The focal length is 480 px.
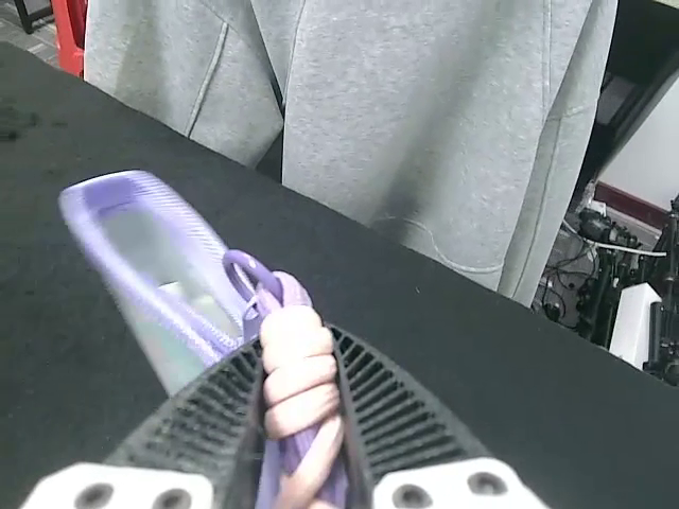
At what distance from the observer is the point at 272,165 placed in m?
0.557

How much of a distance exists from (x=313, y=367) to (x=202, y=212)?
364mm

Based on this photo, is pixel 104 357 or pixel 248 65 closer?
pixel 104 357

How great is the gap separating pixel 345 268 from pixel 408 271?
57 millimetres

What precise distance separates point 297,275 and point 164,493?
1.141ft

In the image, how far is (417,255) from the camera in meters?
0.443

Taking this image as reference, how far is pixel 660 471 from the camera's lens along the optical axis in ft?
1.159

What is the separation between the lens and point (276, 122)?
21.38 inches

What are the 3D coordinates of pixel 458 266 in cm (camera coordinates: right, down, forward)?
(14.7, 2.0, 56.2)

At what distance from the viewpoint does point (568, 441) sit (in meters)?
0.360

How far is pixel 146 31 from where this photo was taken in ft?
1.699

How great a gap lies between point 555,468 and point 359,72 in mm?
369

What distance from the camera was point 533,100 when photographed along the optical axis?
437 millimetres

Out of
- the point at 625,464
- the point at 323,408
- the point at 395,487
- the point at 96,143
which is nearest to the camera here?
the point at 395,487

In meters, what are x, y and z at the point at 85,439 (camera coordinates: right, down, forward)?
(-0.169, 0.129, 0.329)

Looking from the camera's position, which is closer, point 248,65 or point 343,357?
point 343,357

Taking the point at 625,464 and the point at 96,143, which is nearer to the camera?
the point at 625,464

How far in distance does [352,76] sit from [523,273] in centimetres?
29.8

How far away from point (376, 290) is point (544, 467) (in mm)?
181

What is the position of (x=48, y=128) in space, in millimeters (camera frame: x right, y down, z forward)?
(-290, -123, 493)

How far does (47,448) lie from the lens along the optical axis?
0.323 m

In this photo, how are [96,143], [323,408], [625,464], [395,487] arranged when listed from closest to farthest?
[395,487], [323,408], [625,464], [96,143]

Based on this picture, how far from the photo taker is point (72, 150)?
479 mm
